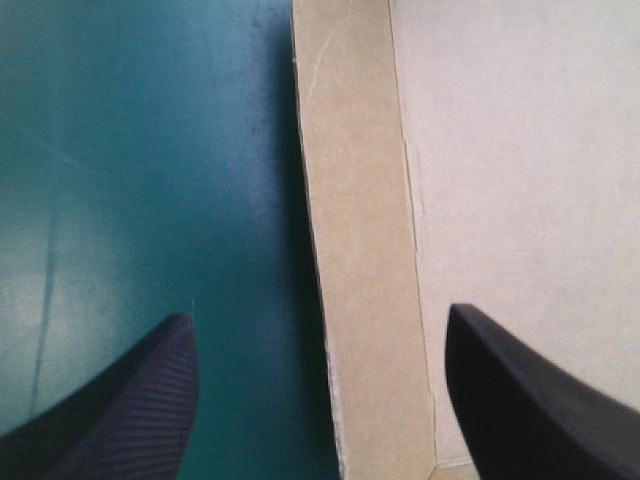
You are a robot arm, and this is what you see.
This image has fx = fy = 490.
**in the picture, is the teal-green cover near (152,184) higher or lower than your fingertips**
higher

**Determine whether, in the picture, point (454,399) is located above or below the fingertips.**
below

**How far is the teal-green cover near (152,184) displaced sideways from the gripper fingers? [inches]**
left: 3.3

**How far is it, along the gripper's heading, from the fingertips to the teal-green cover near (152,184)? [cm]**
14.5

